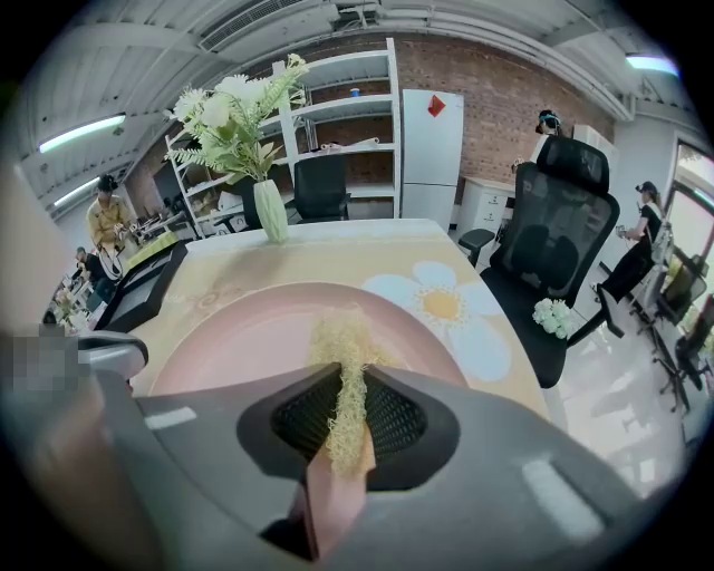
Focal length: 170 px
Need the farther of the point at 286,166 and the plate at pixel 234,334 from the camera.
The point at 286,166.
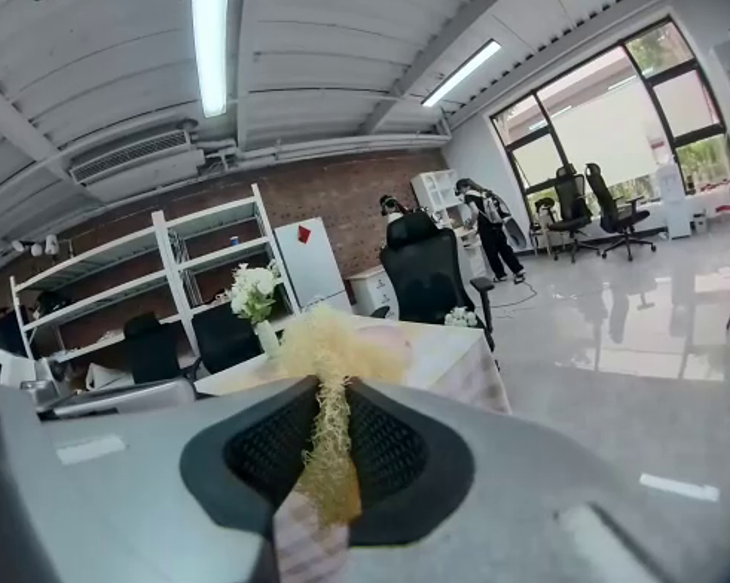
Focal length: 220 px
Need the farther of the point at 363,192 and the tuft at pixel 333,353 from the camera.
The point at 363,192.
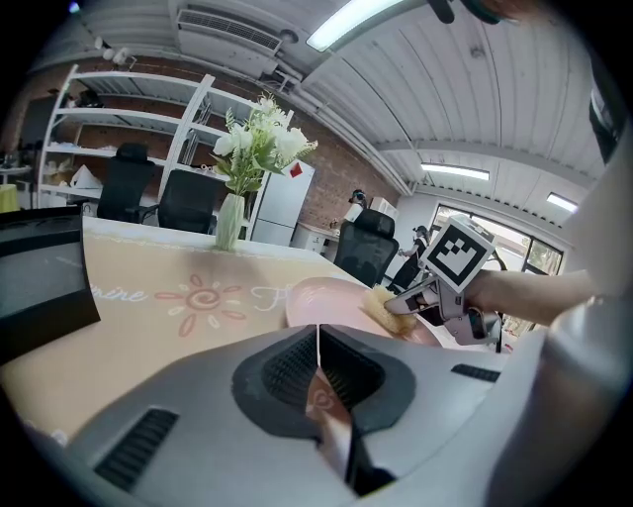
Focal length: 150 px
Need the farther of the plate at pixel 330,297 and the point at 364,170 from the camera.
The point at 364,170.
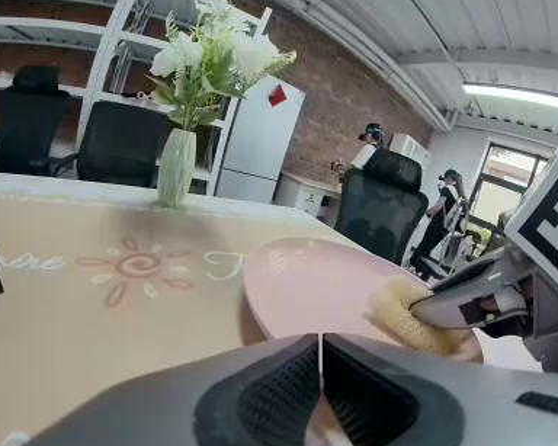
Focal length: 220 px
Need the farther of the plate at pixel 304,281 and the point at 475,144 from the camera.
The point at 475,144.
